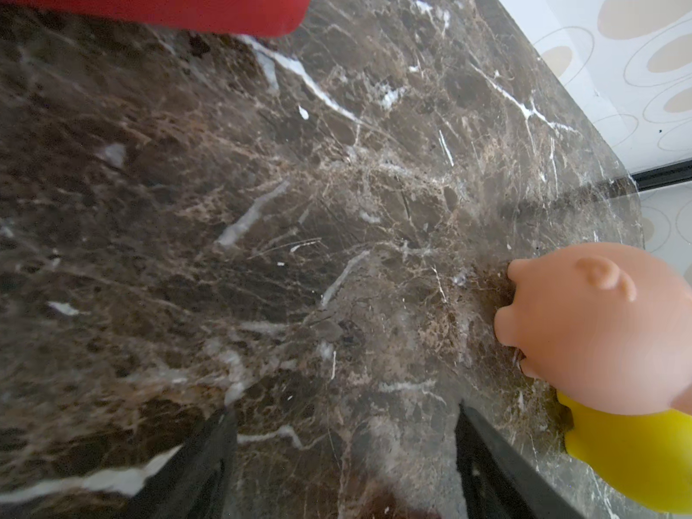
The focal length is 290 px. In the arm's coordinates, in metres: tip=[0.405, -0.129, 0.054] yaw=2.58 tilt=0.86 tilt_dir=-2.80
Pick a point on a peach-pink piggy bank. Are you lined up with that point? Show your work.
Peach-pink piggy bank: pixel (607, 331)
Going straight down, the gripper lands at: (289, 395)
Offset right in the picture ~ 0.170 m
Offset up in the picture ~ 0.022 m
Picture right, in the arm's axes = (cos(yaw), sin(yaw)) = (cos(2.58), sin(2.58)) = (-0.846, 0.533)
Picture up, in the arm's axes = (-sin(yaw), cos(yaw)) = (-0.533, -0.846)
Move = offset right * picture right + offset up * picture up = 0.170 * (-0.846, 0.533) + 0.022 * (-0.533, -0.846) = (-0.156, 0.072) m
Goal = tip + move = (0.405, -0.129) + (-0.156, 0.072) = (0.249, -0.057) m
Length of the move = sqrt((-0.156)**2 + 0.072**2) = 0.172 m
Lined up (within 0.02 m)? 0.172 >= 0.02, so no
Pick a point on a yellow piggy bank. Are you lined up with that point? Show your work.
Yellow piggy bank: pixel (652, 459)
Going straight down, the gripper lands at: (289, 395)
Offset right in the picture ~ 0.274 m
Offset up in the picture ~ -0.071 m
Picture right, in the arm's axes = (cos(yaw), sin(yaw)) = (cos(2.58), sin(2.58)) = (-0.846, 0.533)
Picture up, in the arm's axes = (-sin(yaw), cos(yaw)) = (-0.533, -0.846)
Move = offset right * picture right + offset up * picture up = 0.274 * (-0.846, 0.533) + (-0.071) * (-0.533, -0.846) = (-0.194, 0.206) m
Goal = tip + move = (0.405, -0.129) + (-0.194, 0.206) = (0.211, 0.077) m
Length of the move = sqrt((-0.194)**2 + 0.206**2) = 0.283 m
Lined up (within 0.02 m)? 0.283 >= 0.02, so no
